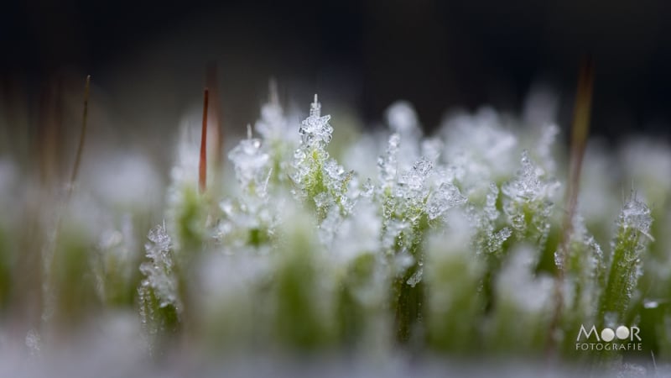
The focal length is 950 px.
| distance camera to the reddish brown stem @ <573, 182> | 5.3 cm |
